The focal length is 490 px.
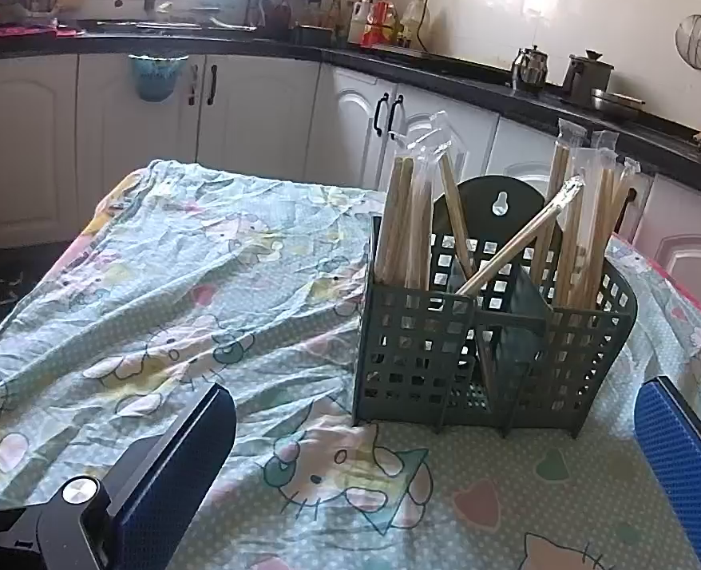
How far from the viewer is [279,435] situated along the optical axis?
0.30 meters

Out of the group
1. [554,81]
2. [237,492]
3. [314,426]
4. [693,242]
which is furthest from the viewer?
[554,81]

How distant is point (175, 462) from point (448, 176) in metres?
0.27

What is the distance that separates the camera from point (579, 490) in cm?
28.1

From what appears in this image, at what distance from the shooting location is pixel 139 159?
1.42 meters

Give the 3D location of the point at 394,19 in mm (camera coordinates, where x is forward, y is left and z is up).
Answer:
(1797, -151, 1078)

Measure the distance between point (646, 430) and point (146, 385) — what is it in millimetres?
313

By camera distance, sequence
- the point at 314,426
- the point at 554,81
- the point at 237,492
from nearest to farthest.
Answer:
the point at 237,492 < the point at 314,426 < the point at 554,81

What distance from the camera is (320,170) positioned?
168.6 cm

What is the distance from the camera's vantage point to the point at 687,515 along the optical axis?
0.07m

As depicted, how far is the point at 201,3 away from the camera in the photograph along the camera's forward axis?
5.639 feet

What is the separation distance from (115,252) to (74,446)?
261 millimetres

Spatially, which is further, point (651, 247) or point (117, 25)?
point (117, 25)

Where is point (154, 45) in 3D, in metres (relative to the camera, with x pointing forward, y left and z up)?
(1.267, 0.613, 0.695)

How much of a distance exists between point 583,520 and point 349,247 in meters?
0.39

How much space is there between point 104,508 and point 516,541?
0.812ft

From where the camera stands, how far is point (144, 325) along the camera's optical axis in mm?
379

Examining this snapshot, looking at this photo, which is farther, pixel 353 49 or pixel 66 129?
pixel 353 49

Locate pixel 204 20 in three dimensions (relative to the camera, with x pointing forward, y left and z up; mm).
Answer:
(1599, 581, 966)

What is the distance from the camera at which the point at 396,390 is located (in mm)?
316

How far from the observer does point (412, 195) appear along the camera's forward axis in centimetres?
22.2

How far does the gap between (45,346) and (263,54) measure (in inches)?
54.63
